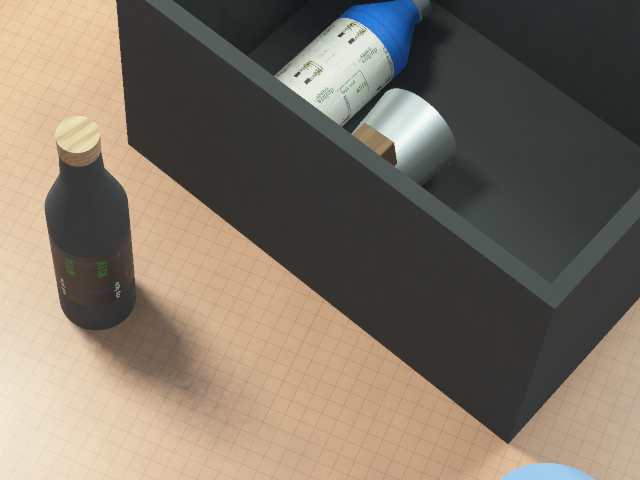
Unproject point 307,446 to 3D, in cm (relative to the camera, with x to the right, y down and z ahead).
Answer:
(-0.9, 15.6, 134.7)

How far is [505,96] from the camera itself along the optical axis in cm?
151.3

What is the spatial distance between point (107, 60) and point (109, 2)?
6.2cm

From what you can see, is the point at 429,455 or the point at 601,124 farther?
the point at 601,124

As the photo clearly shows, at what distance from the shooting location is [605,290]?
1.276 m

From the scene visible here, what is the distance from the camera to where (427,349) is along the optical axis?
1341 millimetres

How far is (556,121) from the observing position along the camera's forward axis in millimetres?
1503

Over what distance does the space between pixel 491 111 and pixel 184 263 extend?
295 millimetres

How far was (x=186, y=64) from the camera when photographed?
51.14 inches

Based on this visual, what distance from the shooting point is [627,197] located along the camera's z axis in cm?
146.8

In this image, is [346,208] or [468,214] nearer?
[346,208]

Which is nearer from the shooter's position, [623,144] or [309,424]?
[309,424]

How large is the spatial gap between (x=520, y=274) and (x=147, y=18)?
0.336m

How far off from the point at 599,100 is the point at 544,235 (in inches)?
5.16

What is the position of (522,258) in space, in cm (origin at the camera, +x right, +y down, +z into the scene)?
(16.3, 1.5, 143.5)

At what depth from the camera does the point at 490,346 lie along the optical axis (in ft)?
4.152

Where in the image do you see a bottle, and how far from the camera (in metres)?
(89, 231), 1.262 metres

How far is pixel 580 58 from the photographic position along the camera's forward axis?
146.8 cm
